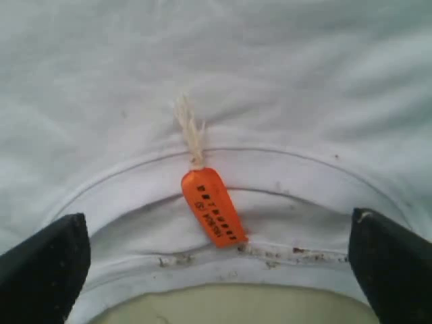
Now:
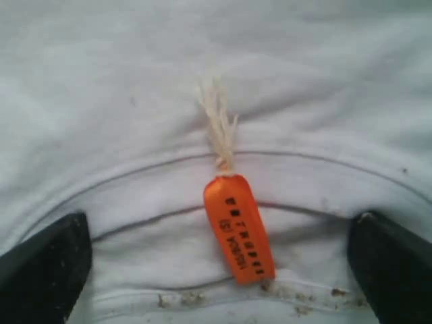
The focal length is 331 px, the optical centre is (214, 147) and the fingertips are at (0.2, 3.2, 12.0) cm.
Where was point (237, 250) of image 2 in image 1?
[212, 223]
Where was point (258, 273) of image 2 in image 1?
[232, 239]
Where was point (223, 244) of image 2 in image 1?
[201, 219]
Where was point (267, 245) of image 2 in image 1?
[237, 218]
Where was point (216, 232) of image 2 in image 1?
[194, 211]
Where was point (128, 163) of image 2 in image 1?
[125, 162]
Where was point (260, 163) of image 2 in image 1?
[227, 156]
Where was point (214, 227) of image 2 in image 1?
[192, 207]
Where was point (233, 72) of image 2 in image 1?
[198, 89]
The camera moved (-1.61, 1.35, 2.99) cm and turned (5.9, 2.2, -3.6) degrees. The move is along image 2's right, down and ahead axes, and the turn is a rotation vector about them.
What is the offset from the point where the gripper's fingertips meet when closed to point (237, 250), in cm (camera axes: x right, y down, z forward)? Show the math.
Match in image 1: (212, 223)
Lens distortion: small
Corrected for the turn = (212, 223) rotated by (-5.9, -2.2, 3.6) degrees = (193, 259)
Disparity in x = 193 - 237 = -44 px
Pixels from centre = 193 - 214 = -21 px
Depth = (focal length · move right - pixels from centre · move ahead) / disparity = (331 · (-1.61) - (-21) · 2.99) / (-44) = (-532.91 - (-62.79)) / (-44) = -470.12 / (-44) = 10.7 cm
Right of the camera = (x - centre x) · depth / focal length = (237 - 214) · 10.7 / 331 = 0.7 cm
Down from the camera = (y - centre y) · depth / focal length = (250 - 147) · 10.7 / 331 = 3.3 cm
Offset = (right, down, depth) - fingertips = (0.7, 3.3, 10.7) - (0.2, 3.2, 12.0) = (0.5, 0.1, -1.3) cm
Would the fingertips close on that exact spot? yes
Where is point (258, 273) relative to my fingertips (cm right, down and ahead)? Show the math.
Match in image 1: (232, 239)
Lens distortion: small
Corrected for the turn = (232, 239) rotated by (-5.9, -2.2, 3.6) degrees = (213, 277)
Disparity in x = 213 - 258 = -45 px
Pixels from centre = 213 - 214 = -1 px
Depth = (focal length · move right - pixels from centre · move ahead) / disparity = (331 · (-1.61) - (-1) · 2.99) / (-45) = (-532.91 - (-2.99)) / (-45) = -529.92 / (-45) = 11.8 cm
Right of the camera = (x - centre x) · depth / focal length = (258 - 214) · 11.8 / 331 = 1.6 cm
Down from the camera = (y - centre y) · depth / focal length = (273 - 147) · 11.8 / 331 = 4.5 cm
Offset = (right, down, depth) - fingertips = (1.6, 4.5, 11.8) - (0.2, 3.2, 12.0) = (1.4, 1.3, -0.2) cm
Would the fingertips close on that exact spot? maybe
